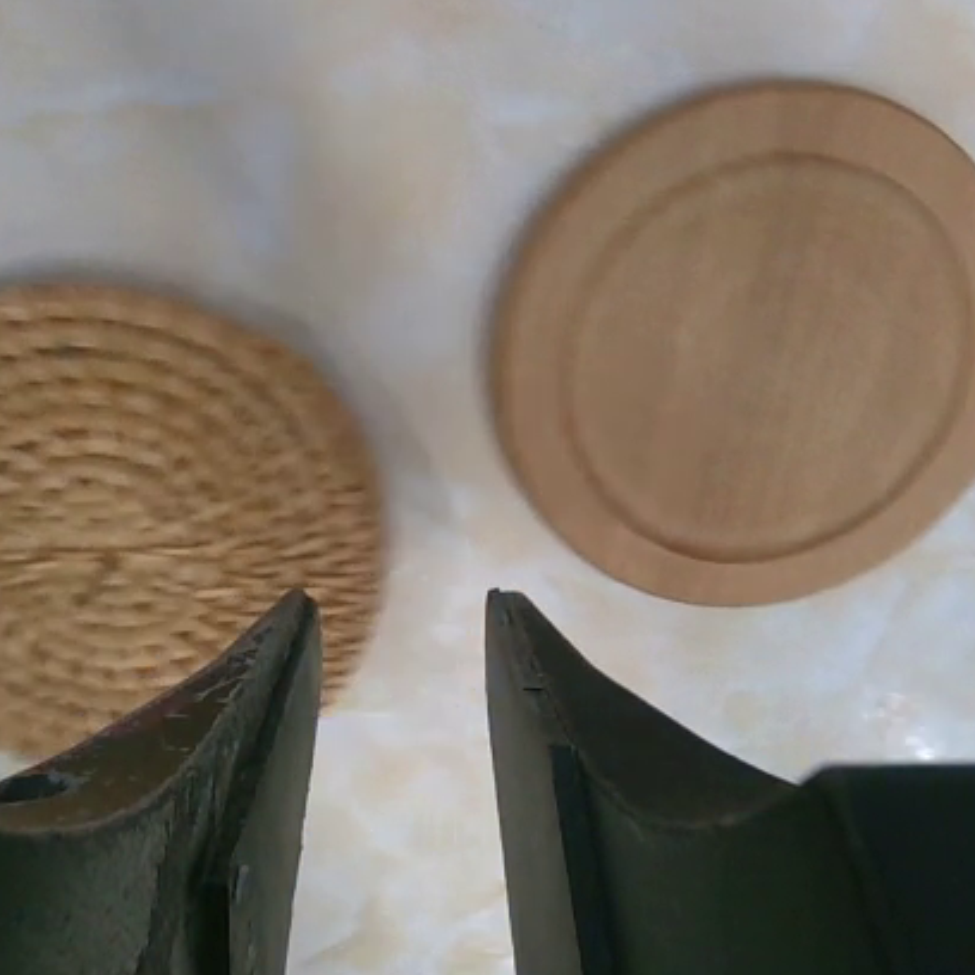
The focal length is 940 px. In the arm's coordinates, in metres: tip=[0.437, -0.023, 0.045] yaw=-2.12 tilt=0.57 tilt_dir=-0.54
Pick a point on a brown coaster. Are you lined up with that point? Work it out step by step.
Brown coaster: pixel (758, 345)
Going straight down, the gripper lands at: (407, 559)
Gap right in the image ≈ 0.059 m
Gap up in the image ≈ 0.042 m
Image right, in the arm's axes = (cos(yaw), sin(yaw)) = (cos(-2.12), sin(-2.12)) = (-0.522, -0.853)
Image up, in the arm's axes = (-sin(yaw), cos(yaw)) = (0.853, -0.522)
Move = gap right * image right + gap up * image up = 0.059 * (-0.522, -0.853) + 0.042 * (0.853, -0.522) = (0.005, -0.072) m
Goal = tip + move = (0.437, -0.023) + (0.005, -0.072) = (0.442, -0.095) m
Length of the move = sqrt(0.005^2 + (-0.072)^2) = 0.072 m
Lined up (within 0.02 m)? 0.072 >= 0.02, so no
